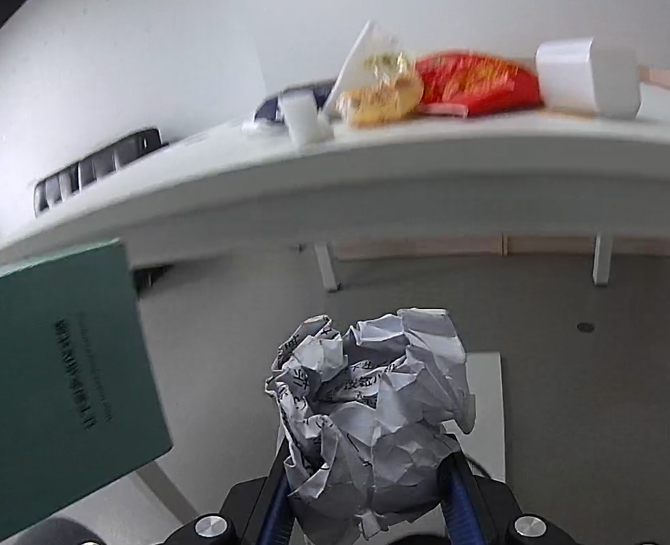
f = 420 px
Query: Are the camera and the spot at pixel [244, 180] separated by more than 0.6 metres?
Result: no
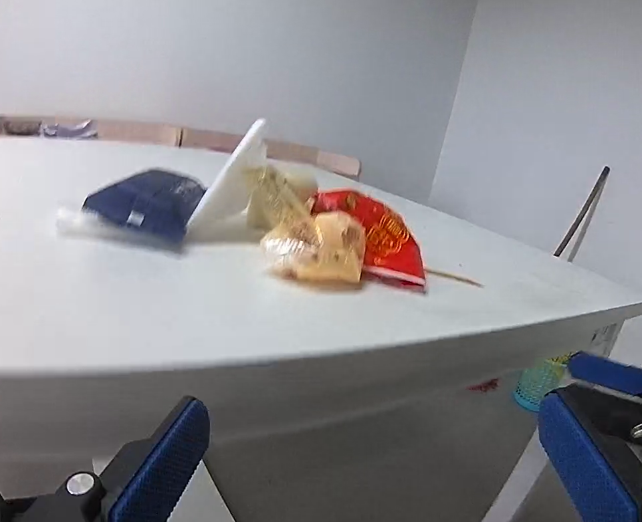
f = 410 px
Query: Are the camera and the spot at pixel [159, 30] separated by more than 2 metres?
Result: no
